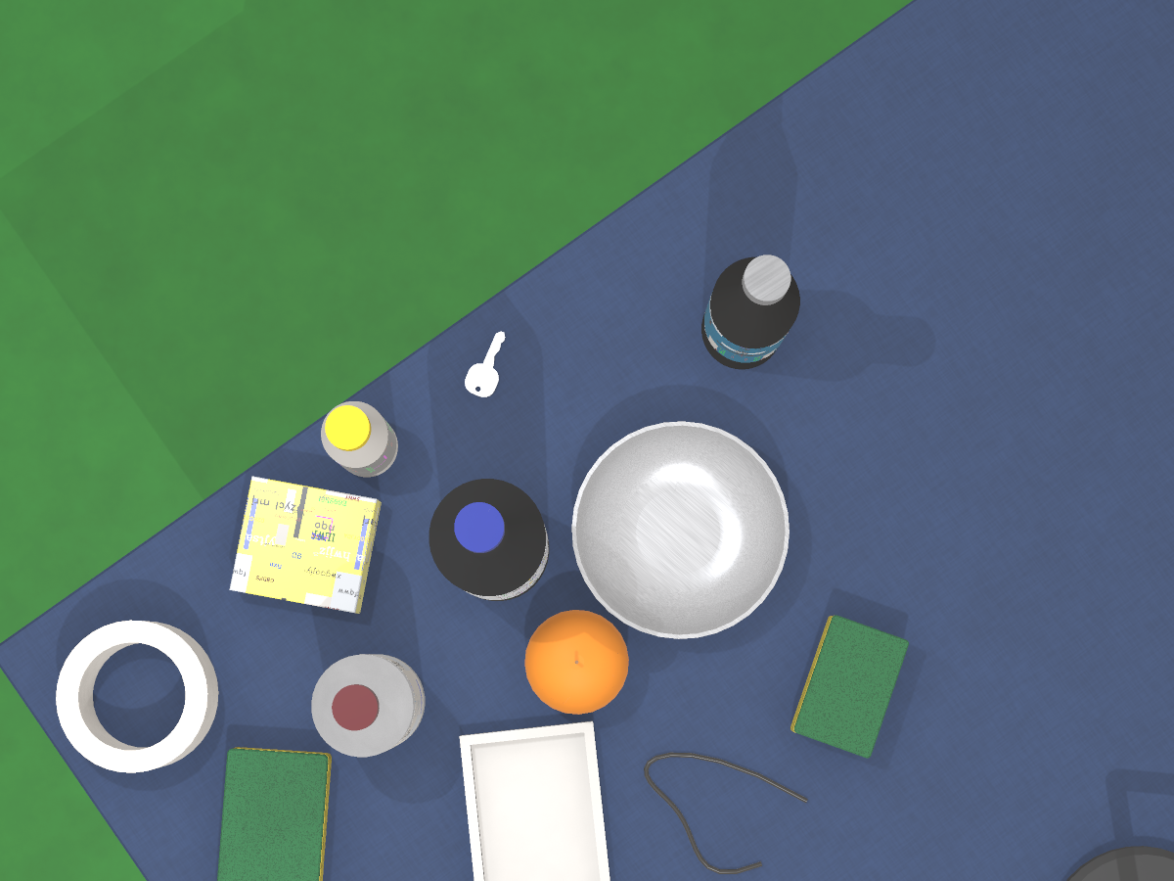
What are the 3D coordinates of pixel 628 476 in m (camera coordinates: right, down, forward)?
(0.030, 0.026, 1.648)

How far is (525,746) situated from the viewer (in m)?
1.638

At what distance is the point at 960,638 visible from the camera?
1.649m

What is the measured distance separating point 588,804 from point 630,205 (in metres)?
0.442

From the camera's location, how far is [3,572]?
98.77 inches

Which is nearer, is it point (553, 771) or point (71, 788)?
point (553, 771)

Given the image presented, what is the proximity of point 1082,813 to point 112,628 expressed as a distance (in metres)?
0.711

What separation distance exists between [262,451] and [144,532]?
15.9cm

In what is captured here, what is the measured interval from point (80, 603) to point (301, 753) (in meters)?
0.200

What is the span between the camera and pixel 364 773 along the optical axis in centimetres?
163.9

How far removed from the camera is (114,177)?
2.550 meters

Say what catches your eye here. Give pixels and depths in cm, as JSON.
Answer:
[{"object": "bottle", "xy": [489, 539], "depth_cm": 135.4}]

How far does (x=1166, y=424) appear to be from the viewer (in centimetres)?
166.4

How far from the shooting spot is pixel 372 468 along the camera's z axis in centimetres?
160.1

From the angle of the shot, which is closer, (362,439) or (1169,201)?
(362,439)

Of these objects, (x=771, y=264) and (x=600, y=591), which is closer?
(x=771, y=264)

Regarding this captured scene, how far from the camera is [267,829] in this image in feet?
5.269

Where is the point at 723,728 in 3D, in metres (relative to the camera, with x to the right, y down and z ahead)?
(0.099, 0.210, 1.643)
